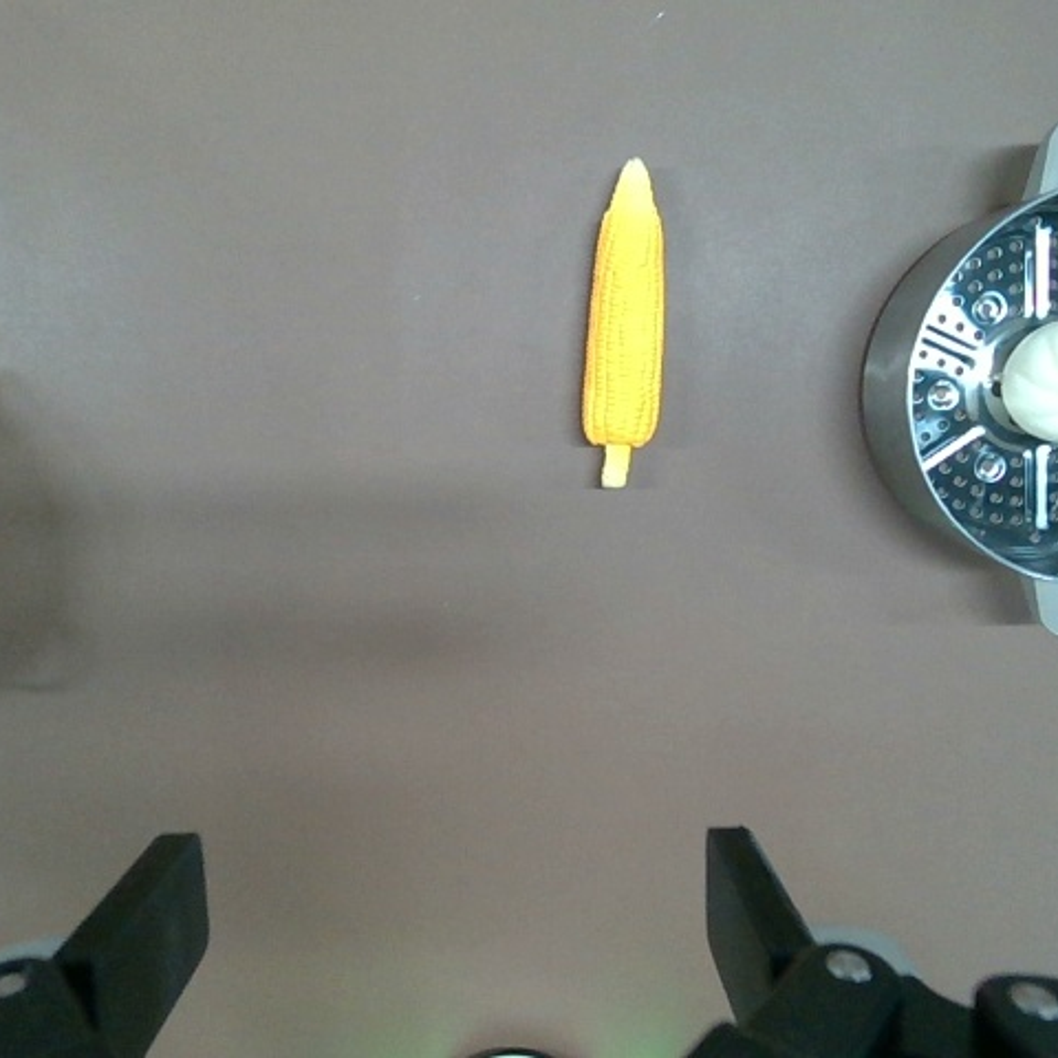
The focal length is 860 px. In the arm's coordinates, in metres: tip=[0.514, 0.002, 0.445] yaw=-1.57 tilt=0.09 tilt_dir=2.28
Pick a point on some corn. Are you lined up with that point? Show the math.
Corn: pixel (629, 270)
Going straight down, the gripper lands at: (535, 508)
Offset right in the image ≈ 0.061 m
Offset up in the image ≈ 0.157 m
Image right, in the arm's axes = (cos(yaw), sin(yaw)) = (cos(-1.57), sin(-1.57)) = (0.001, -1.000)
Image up, in the arm's axes = (-sin(yaw), cos(yaw)) = (1.000, 0.001)
Move = offset right * image right + offset up * image up = 0.061 * (0.001, -1.000) + 0.157 * (1.000, 0.001) = (0.157, -0.061) m
New position = tip + move = (0.514, 0.002) + (0.157, -0.061) = (0.671, -0.059) m
Distance to move = sqrt(0.157^2 + (-0.061)^2) = 0.168 m
Lined up (within 0.02 m)? 0.168 >= 0.02, so no
